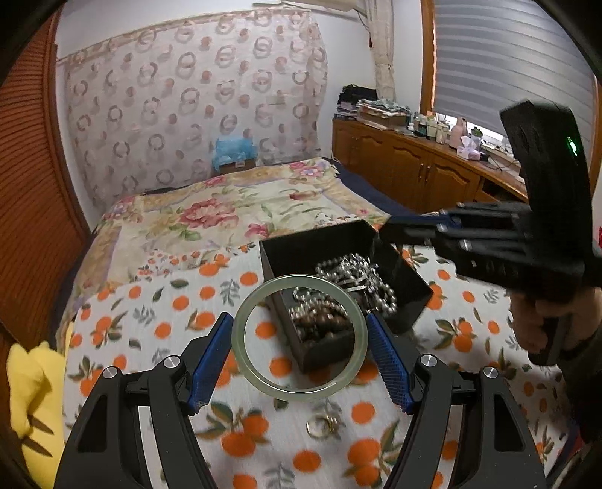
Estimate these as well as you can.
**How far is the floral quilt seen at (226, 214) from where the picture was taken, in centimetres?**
Around 94.9 centimetres.

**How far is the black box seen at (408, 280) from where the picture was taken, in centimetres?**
Around 21.2 centimetres.

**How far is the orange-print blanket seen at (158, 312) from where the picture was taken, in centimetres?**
Around 22.7 centimetres.

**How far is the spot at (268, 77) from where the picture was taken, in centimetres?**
Around 151.3 centimetres.

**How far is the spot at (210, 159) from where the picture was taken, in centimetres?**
Around 177.5 centimetres.

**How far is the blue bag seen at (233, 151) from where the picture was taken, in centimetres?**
Around 175.5 centimetres.

